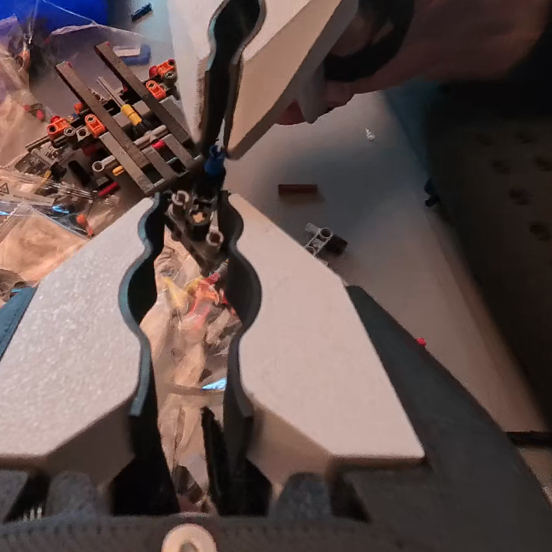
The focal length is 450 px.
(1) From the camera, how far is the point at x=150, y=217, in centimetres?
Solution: Roughly 11.4 cm.
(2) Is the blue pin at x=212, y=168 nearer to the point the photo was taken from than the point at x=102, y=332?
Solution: No.
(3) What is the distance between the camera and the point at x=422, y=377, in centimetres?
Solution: Roughly 8.2 cm.
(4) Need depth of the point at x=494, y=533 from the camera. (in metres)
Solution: Roughly 0.063 m.
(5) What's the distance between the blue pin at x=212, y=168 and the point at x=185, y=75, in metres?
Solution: Roughly 0.032 m.
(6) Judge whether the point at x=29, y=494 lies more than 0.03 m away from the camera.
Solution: Yes.
